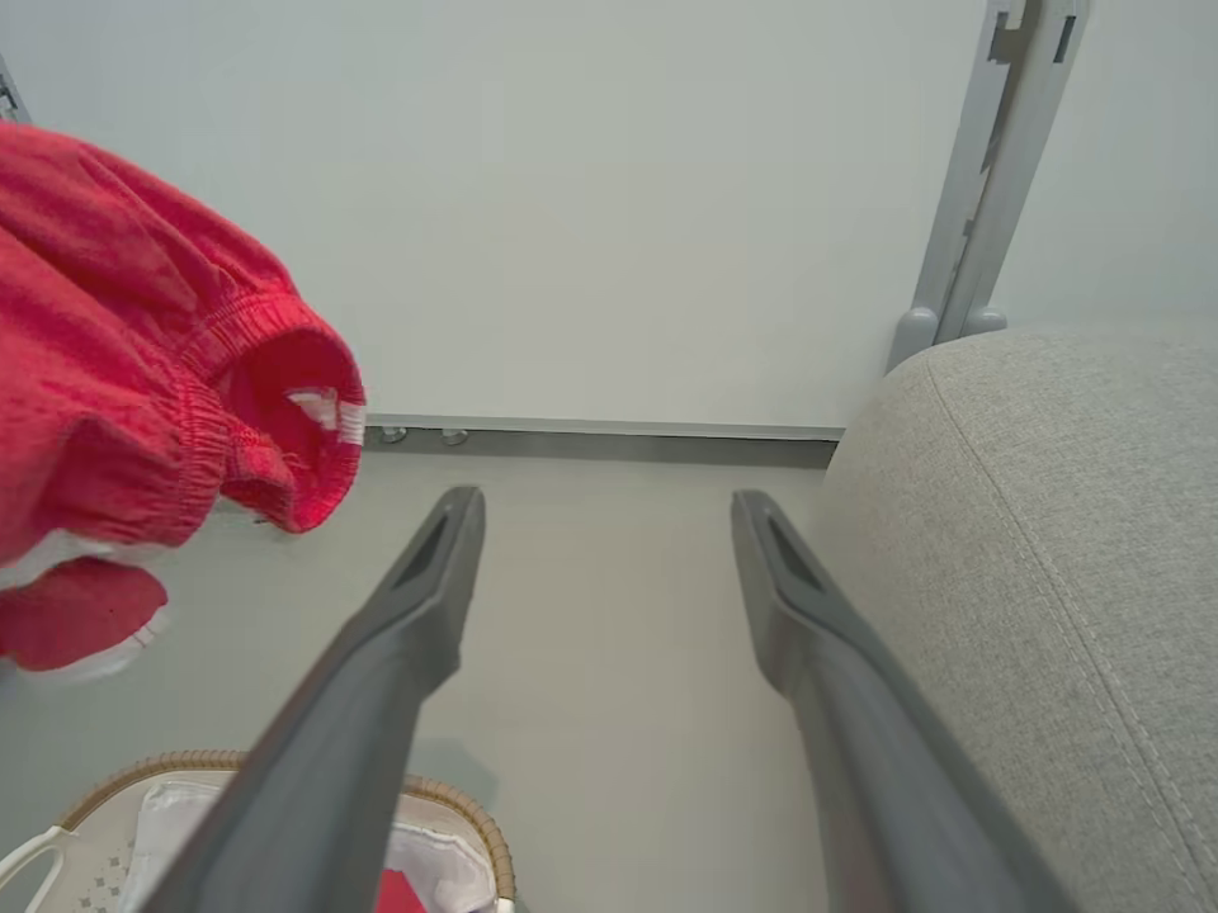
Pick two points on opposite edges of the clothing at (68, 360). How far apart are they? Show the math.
True size ≈ 14.6 cm
Opposite edges: (68, 138), (68, 665)
Apparent size = 665 - 138 = 527 px
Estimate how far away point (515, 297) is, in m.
0.711
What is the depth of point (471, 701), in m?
0.591
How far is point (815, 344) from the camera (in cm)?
69.7
